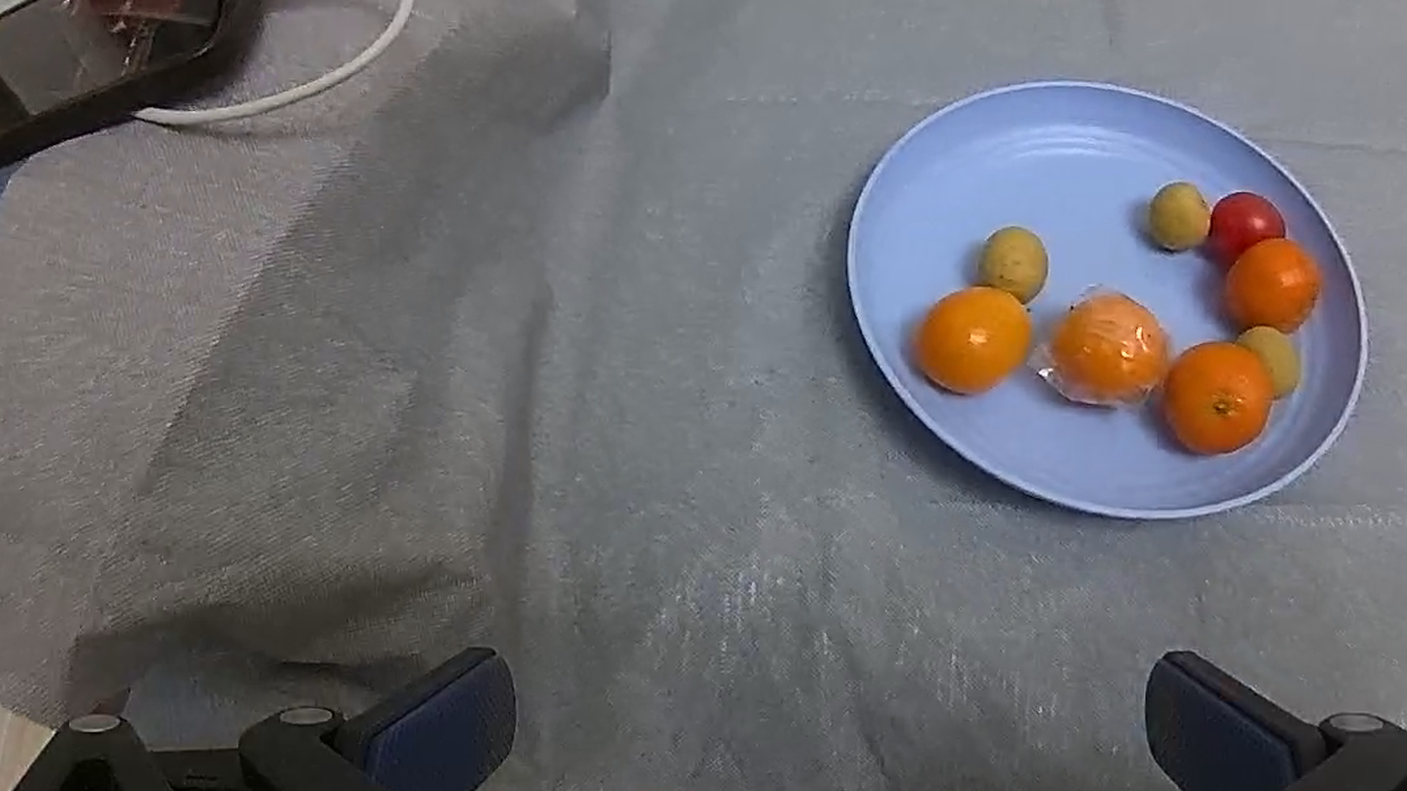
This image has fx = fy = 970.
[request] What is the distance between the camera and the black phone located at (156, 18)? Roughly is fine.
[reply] Roughly 21cm from the viewpoint.
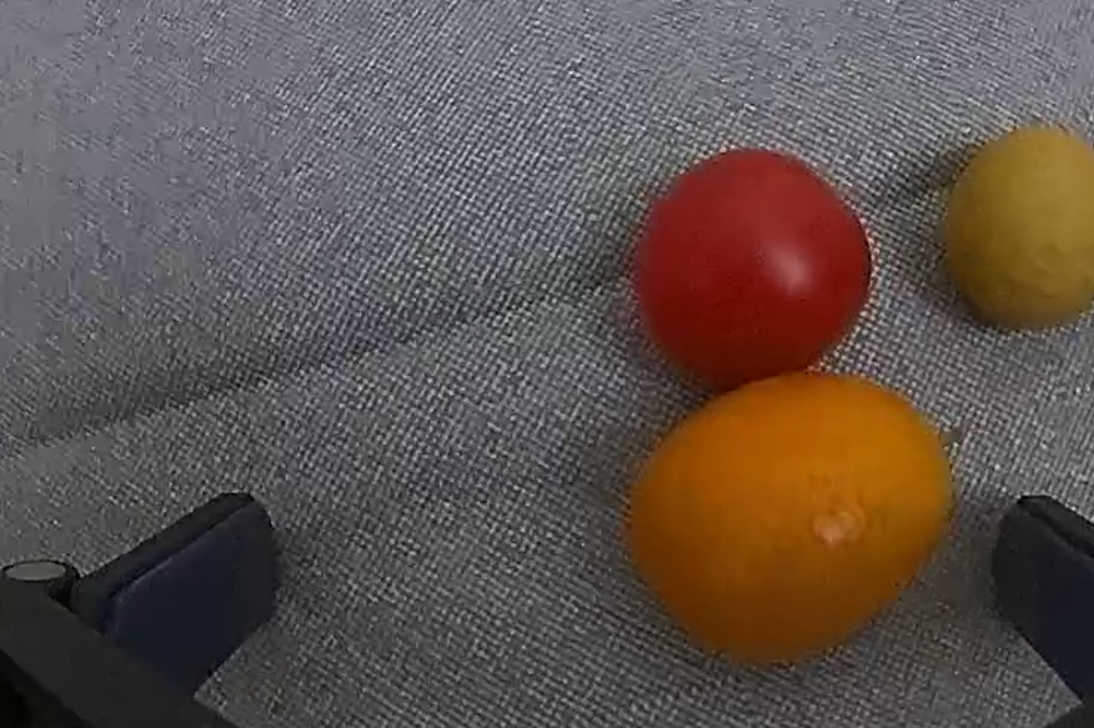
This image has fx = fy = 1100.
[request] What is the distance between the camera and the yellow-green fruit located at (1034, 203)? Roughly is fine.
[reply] Roughly 14cm from the viewpoint.
